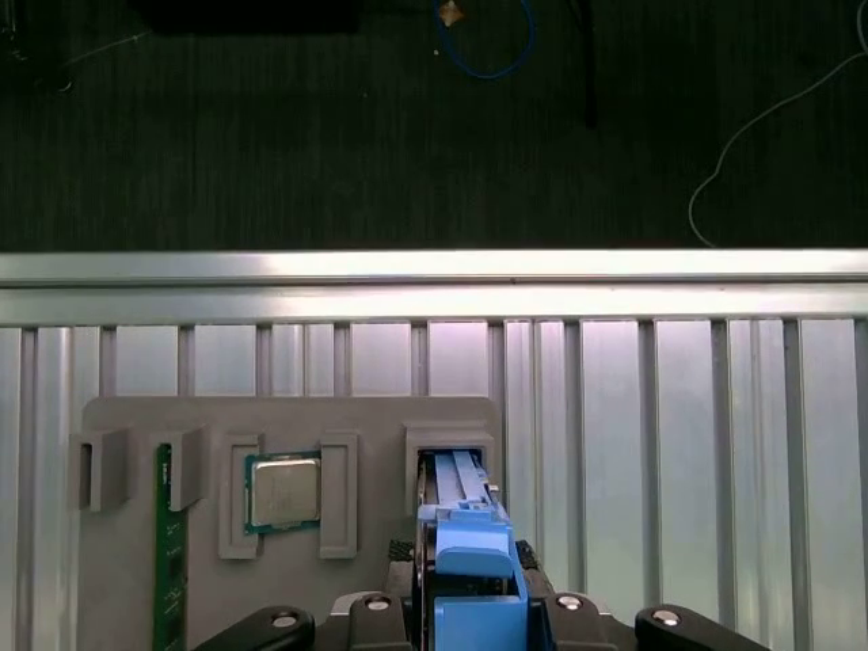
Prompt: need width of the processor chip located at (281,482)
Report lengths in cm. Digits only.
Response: 3.3

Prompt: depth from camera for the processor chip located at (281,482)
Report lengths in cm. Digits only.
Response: 25.4

